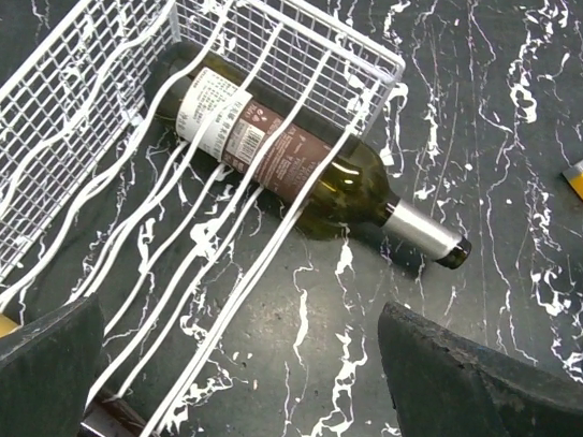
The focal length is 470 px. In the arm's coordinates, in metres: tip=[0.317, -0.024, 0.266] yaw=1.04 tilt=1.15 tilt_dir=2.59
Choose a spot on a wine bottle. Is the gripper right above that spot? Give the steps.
Wine bottle: pixel (352, 197)
Spot straight below the gripper: (227, 348)
Gap right in the image ≈ 0.096 m
Gap up in the image ≈ 0.114 m
Image right, in the arm's axes = (cos(yaw), sin(yaw)) = (cos(1.04), sin(1.04)) = (0.506, 0.862)
Image up, in the arm's axes = (-sin(yaw), cos(yaw)) = (-0.862, 0.506)
Move = gap right * image right + gap up * image up = 0.096 * (0.506, 0.862) + 0.114 * (-0.862, 0.506) = (-0.050, 0.140) m
New position = tip + move = (0.317, -0.024) + (-0.050, 0.140) = (0.267, 0.116) m
Distance to move = sqrt((-0.050)^2 + 0.140^2) = 0.149 m
Lined up (within 0.02 m)? 0.149 >= 0.02, so no
